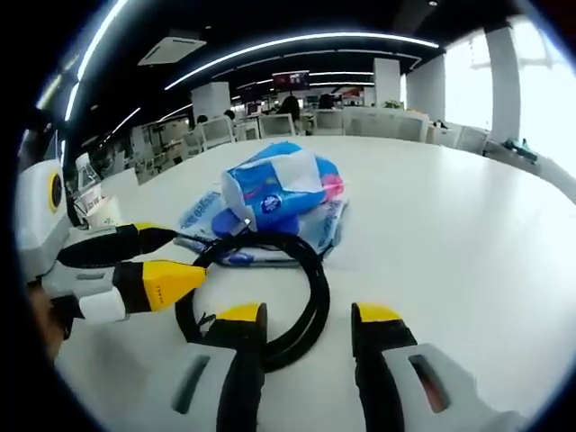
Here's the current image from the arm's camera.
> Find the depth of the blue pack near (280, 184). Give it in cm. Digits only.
21.3
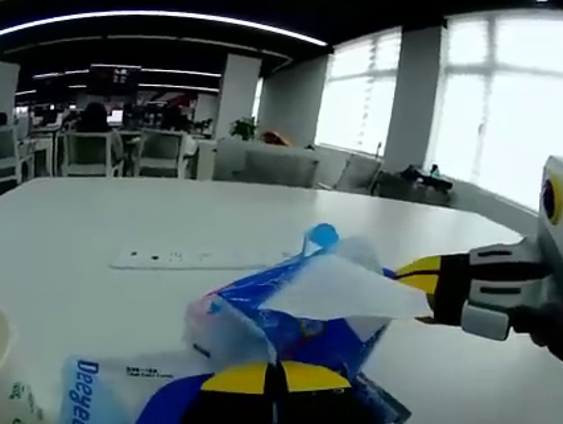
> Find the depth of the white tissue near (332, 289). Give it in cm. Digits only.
13.6
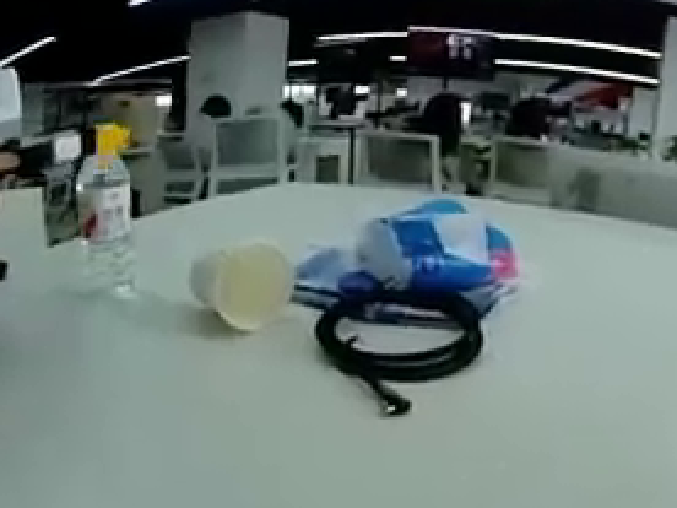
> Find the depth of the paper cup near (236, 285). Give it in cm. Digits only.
43.3
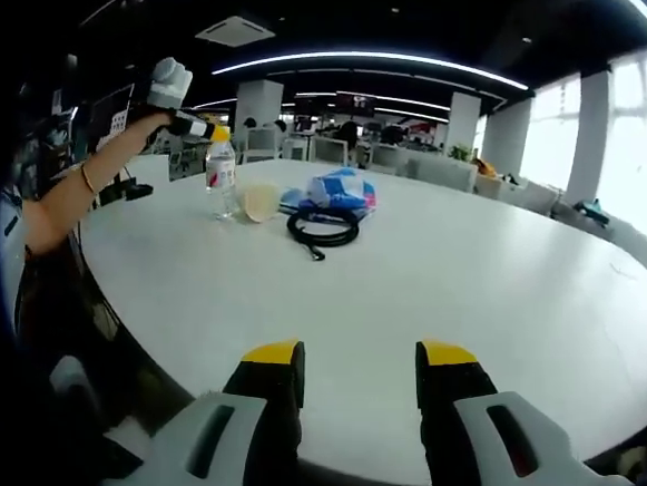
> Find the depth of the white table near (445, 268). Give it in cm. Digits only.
34.0
